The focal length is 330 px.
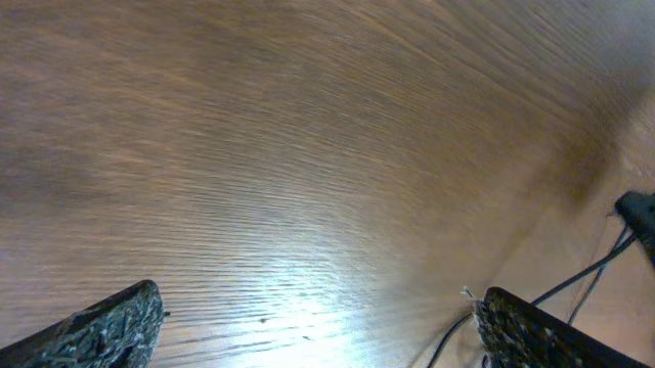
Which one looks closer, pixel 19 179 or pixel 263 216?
pixel 19 179

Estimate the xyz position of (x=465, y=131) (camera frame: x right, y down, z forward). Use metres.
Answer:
(0.076, -0.030, 0.185)

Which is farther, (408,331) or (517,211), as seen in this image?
(517,211)

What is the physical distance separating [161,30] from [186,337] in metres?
0.118

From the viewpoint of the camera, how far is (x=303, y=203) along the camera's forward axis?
0.147m

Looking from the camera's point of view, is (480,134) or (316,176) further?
(480,134)

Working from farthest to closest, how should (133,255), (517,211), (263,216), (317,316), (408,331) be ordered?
(517,211) → (408,331) → (317,316) → (263,216) → (133,255)

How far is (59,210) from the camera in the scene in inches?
4.11

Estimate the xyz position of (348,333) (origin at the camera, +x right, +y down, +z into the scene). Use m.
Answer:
(0.011, 0.084, 0.186)

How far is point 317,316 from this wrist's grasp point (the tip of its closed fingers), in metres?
0.083

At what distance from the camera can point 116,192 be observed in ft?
0.362

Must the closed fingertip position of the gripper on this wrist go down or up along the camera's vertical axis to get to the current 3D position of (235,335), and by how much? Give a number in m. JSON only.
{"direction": "down", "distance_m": 0.035}

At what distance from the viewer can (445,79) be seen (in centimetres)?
16.7

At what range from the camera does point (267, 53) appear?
0.399 ft

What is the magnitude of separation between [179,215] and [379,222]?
0.096m

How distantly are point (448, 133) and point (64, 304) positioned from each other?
0.597ft

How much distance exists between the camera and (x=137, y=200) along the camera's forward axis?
11.4cm

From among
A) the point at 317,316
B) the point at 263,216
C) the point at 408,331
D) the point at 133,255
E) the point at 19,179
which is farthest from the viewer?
the point at 408,331

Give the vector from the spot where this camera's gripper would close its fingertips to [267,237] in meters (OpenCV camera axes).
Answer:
(-0.025, -0.011, 0.048)

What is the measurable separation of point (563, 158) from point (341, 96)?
7.88 inches

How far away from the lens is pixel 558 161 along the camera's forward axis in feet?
0.794

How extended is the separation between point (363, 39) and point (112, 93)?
0.314 feet

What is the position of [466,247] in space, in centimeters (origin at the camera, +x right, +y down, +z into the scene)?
(9.0, 4.1, 21.6)

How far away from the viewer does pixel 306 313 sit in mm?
166

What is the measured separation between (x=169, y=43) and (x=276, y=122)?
0.045 metres

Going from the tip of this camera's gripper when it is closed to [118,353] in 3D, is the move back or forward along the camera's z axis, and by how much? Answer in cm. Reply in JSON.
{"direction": "back", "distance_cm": 1.9}

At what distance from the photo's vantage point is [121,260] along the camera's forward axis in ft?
0.385
